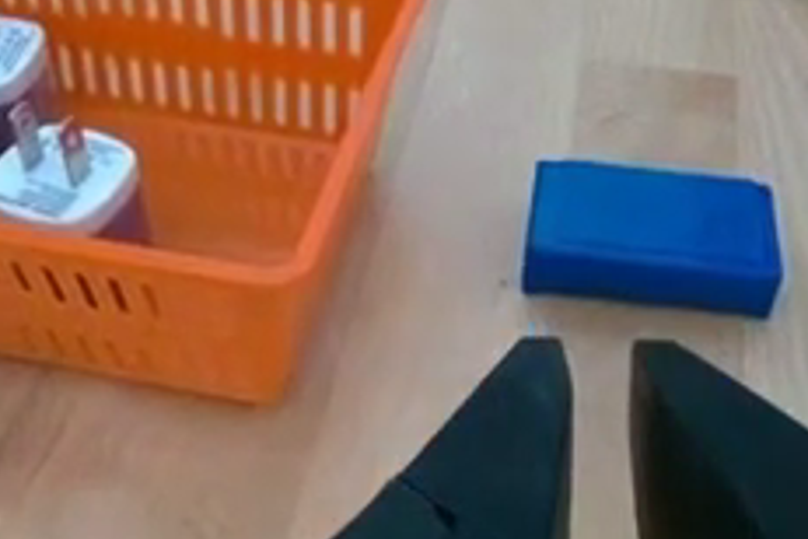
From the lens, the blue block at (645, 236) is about 27.5 cm away.
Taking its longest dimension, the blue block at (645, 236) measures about 6.0 cm.
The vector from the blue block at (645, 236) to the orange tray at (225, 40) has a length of 12.2 cm.
